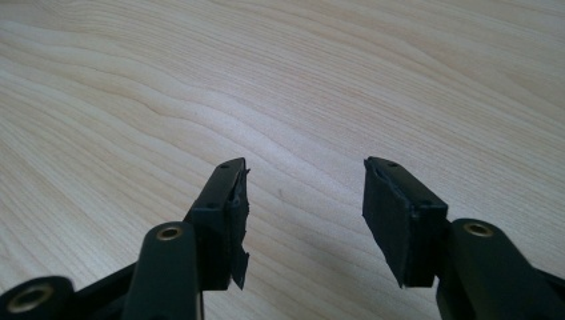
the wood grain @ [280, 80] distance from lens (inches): 7.4
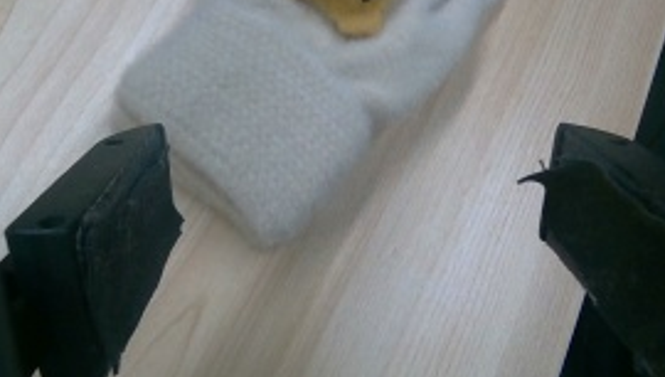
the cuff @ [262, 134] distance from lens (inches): 6.5
